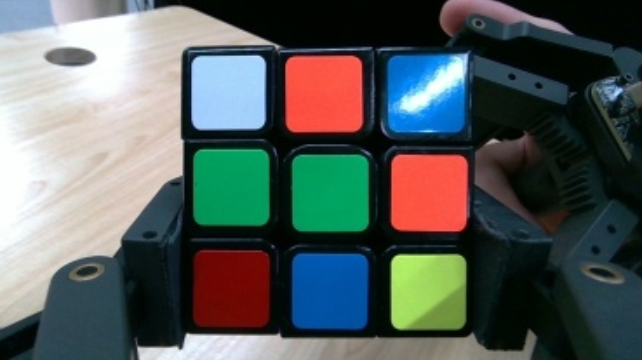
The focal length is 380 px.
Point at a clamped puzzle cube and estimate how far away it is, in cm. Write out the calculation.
Position in the image: (326, 131)
Endpoints: (185, 191), (472, 191)
Size in the image = 472 - 185 = 287 px
Physical size ≈ 5.8 cm
Depth = focal length · physical size / size in the image = 380 · 5.8 / 287 = 7.7 cm
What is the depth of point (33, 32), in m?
0.428
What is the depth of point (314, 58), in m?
0.072
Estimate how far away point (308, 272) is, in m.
0.075
